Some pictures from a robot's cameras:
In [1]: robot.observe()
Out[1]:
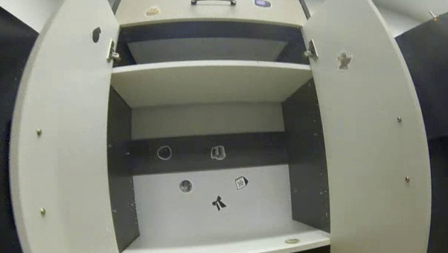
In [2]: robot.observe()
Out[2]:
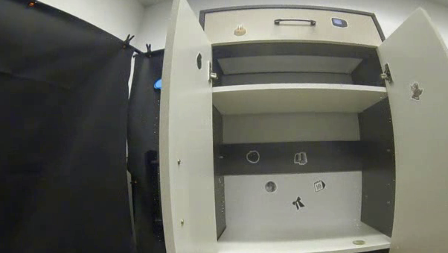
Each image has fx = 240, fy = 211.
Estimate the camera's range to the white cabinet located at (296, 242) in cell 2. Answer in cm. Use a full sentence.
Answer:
The estimated depth of the white cabinet located at (296, 242) in cell 2 from the camera is 53.0 centimeters.
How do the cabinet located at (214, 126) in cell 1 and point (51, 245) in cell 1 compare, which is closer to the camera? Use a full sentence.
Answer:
Of point (51, 245) in cell 1 and the cabinet located at (214, 126) in cell 1, the one nearer the lens is point (51, 245) in cell 1.
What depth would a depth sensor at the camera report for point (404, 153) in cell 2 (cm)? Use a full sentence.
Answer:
The picture puts point (404, 153) in cell 2 at a depth of 43.0 centimeters.
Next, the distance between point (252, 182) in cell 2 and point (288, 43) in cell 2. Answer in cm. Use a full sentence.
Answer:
The distance separating point (252, 182) in cell 2 and point (288, 43) in cell 2 is roughly 49.8 centimeters.
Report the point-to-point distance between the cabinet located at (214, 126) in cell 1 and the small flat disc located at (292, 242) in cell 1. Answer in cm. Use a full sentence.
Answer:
The real-world distance between the cabinet located at (214, 126) in cell 1 and the small flat disc located at (292, 242) in cell 1 is approximately 43.6 centimeters.
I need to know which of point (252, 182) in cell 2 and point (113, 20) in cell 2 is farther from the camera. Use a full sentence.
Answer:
Between point (252, 182) in cell 2 and point (113, 20) in cell 2, the more distant from the lens is point (113, 20) in cell 2.
